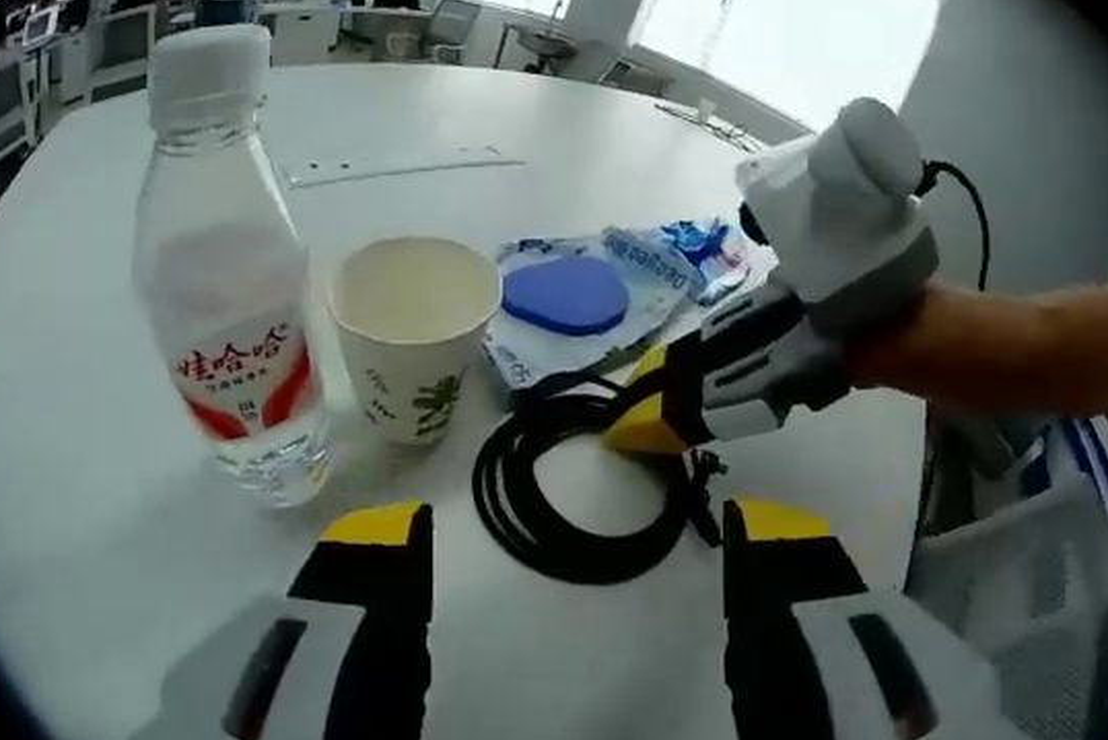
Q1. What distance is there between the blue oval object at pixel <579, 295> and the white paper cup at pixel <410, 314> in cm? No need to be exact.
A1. 15 cm

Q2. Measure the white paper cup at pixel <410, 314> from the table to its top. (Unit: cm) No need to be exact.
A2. 8 cm

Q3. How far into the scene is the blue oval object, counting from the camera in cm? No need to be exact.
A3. 32 cm

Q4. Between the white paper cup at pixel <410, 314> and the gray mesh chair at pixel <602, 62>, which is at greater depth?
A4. the gray mesh chair

